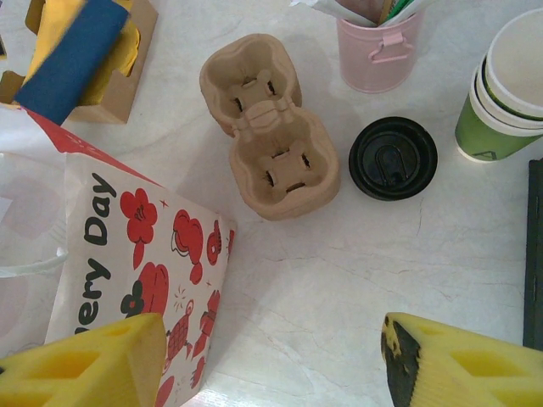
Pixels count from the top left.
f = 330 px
Suppose the camera faces due south. Is the brown pulp cup carrier at [270, 127] on the east or west side of the loose black lid at [392, 158]?
east

Suppose a hand passes sideways just in front of the lens, blocking the brown pulp cup carrier at [270, 127] later than the loose black lid at [392, 158]. From which side, right or left, did it enter?
right

